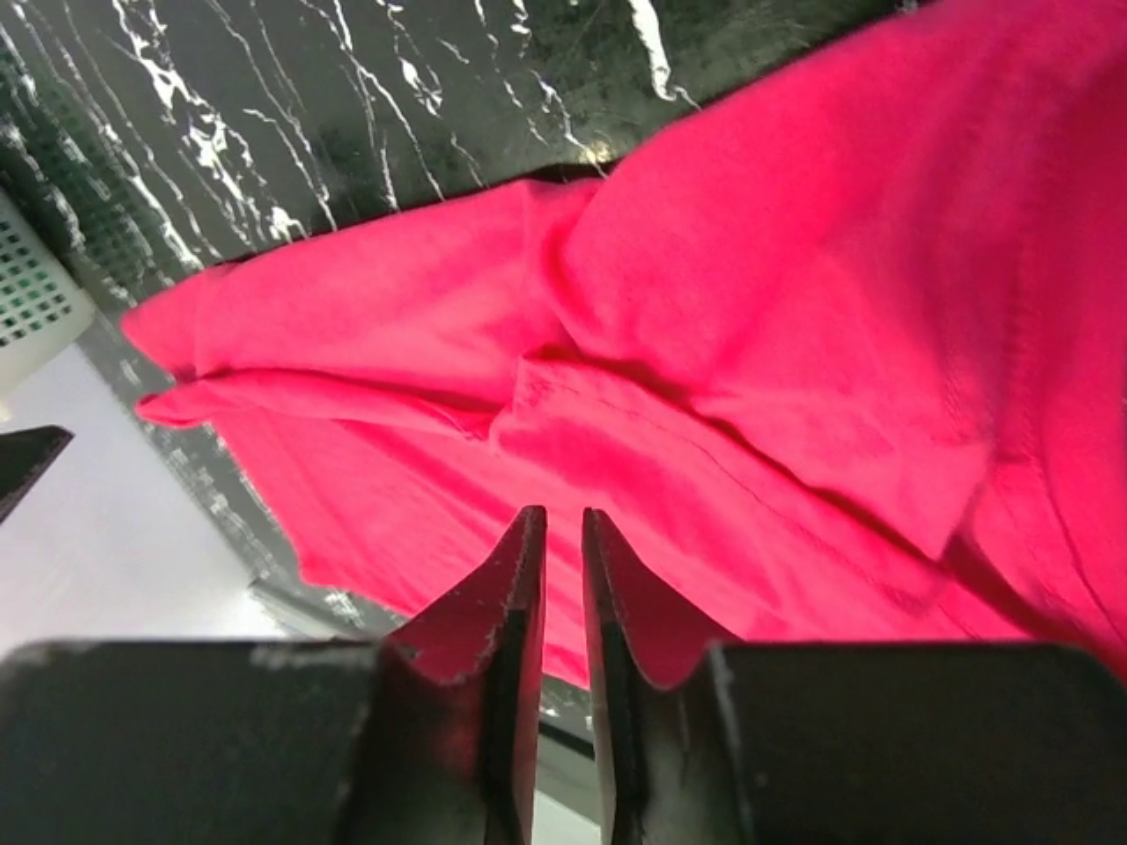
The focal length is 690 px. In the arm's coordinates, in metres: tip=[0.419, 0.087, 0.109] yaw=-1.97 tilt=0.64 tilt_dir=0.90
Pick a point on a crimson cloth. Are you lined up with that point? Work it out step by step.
Crimson cloth: at (816, 344)
Going straight down, the gripper lands at: (727, 347)
Gap right in the image ≈ 0.026 m
Gap up in the image ≈ 0.018 m
Image right, in the arm's axes = (cos(yaw), sin(yaw)) = (cos(-1.97), sin(-1.97)) = (-0.389, -0.921)
Image up, in the arm's axes = (-sin(yaw), cos(yaw)) = (0.921, -0.389)
Move = gap right × image right + gap up × image up = 0.026 × (-0.389, -0.921) + 0.018 × (0.921, -0.389) = (0.006, -0.031) m
Goal = tip + move = (0.419, 0.087) + (0.006, -0.031) = (0.425, 0.056) m
Distance to move = √(0.006² + (-0.031)²) = 0.032 m
Lined up (within 0.02 m)? 0.032 ≥ 0.02, so no
